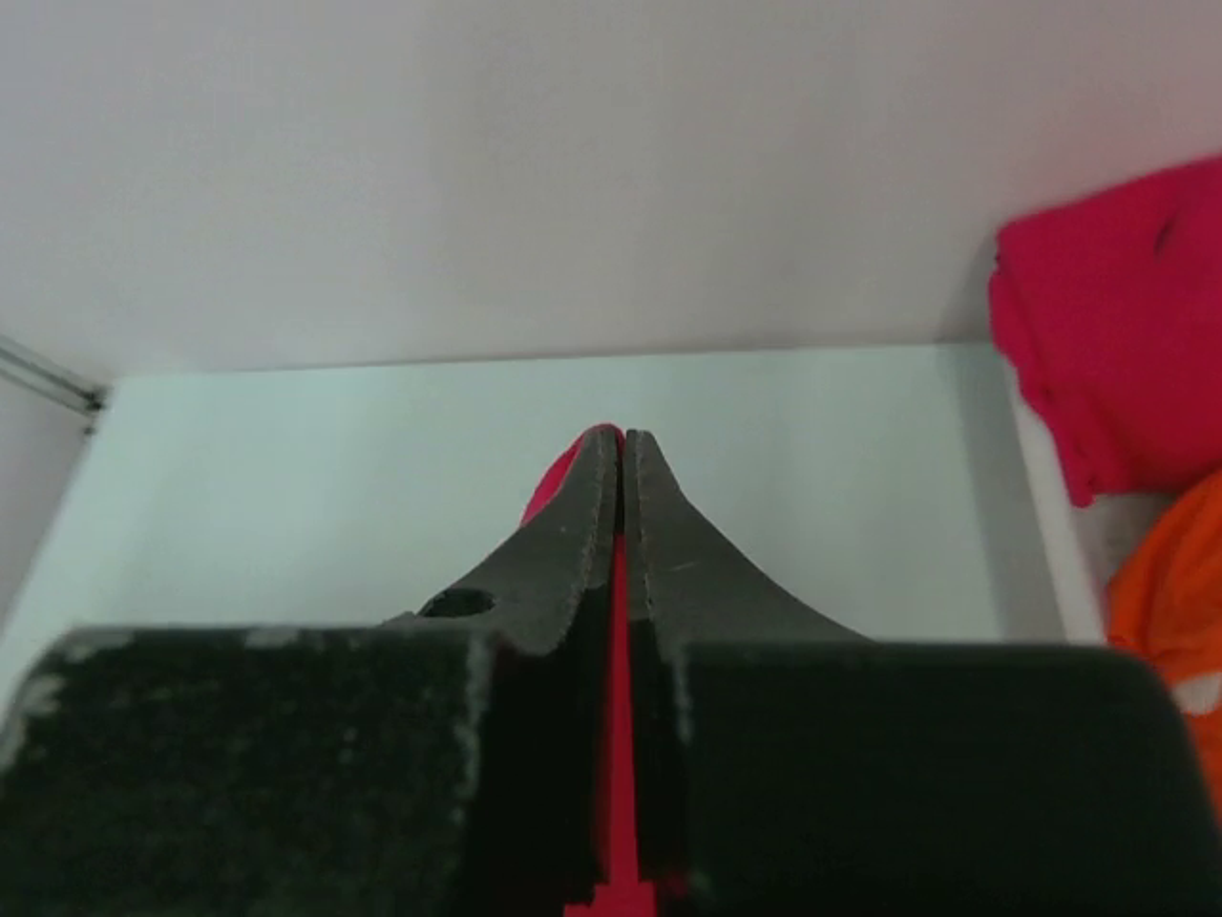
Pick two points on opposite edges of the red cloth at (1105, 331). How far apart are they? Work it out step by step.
Real size ≈ 17.2 cm
Opposite edges: (1105, 191), (1105, 491)
Size in pixels = 491 - 191 = 300 px
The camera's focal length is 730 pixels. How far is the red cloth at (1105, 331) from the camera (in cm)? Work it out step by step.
Distance = focal length * real size / size in pixels = 730 * 17.2 / 300 = 41.9 cm
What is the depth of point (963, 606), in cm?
48.4
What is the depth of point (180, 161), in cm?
40.6
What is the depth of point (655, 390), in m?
0.586
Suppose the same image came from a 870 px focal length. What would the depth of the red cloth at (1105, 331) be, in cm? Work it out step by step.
Distance = focal length * real size / size in pixels = 870 * 17.2 / 300 = 49.9 cm
